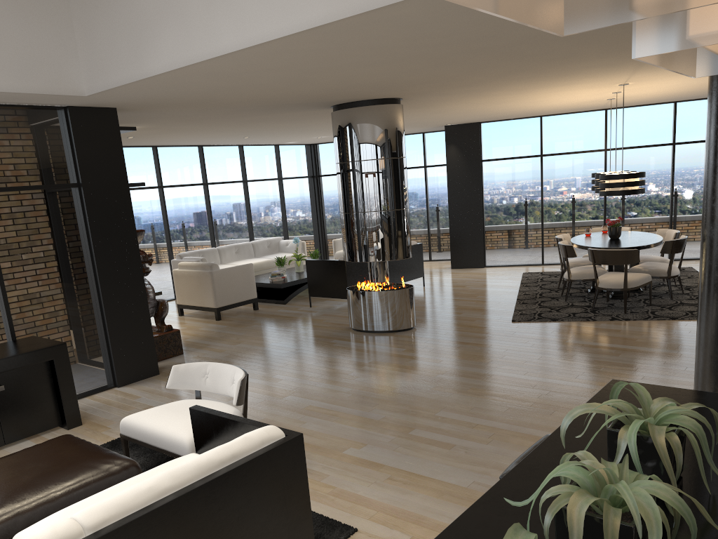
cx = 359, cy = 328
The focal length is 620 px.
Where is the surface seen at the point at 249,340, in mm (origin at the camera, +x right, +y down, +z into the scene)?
(-1383, 150, 7851)

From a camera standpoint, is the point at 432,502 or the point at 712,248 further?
the point at 432,502

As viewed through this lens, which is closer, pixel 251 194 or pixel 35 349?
pixel 35 349

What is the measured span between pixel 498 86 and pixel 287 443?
549cm

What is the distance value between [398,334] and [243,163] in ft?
21.4

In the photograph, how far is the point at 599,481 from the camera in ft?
3.92

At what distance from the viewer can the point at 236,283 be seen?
371 inches

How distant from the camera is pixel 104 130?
19.6 ft

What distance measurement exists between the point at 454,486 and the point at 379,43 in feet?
9.61

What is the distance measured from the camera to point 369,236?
7.40m

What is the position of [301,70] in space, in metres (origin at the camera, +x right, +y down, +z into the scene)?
(-0.45, -2.04, 4.90)

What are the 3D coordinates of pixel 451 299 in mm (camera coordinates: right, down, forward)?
(1398, -448, 9386)

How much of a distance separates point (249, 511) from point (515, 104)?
7869mm

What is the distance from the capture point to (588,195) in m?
11.4

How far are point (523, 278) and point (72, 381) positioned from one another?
299 inches

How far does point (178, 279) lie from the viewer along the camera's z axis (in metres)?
9.60

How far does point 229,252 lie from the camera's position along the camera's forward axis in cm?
1190

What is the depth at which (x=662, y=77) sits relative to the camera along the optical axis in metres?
7.22

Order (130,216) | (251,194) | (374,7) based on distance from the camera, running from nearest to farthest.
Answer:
(374,7), (130,216), (251,194)

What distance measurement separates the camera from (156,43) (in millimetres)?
4517

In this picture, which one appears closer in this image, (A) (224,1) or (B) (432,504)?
(B) (432,504)

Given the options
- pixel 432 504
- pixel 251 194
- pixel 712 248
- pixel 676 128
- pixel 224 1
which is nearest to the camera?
pixel 712 248

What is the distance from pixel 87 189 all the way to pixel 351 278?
4105mm
